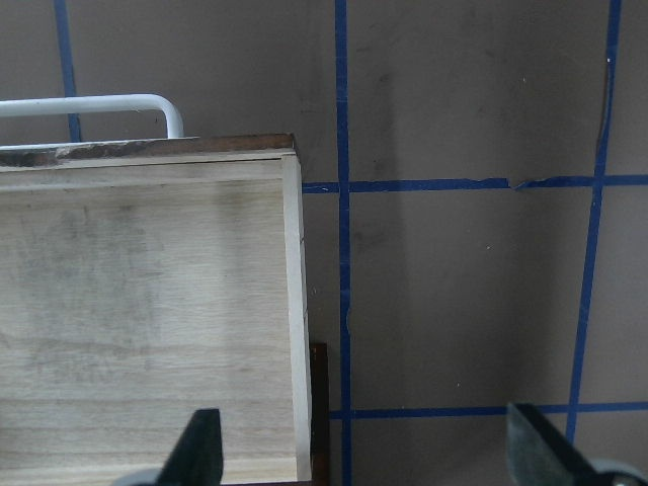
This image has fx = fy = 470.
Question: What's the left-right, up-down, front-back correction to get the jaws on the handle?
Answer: left 0.148 m; up 0.136 m; forward 0.154 m

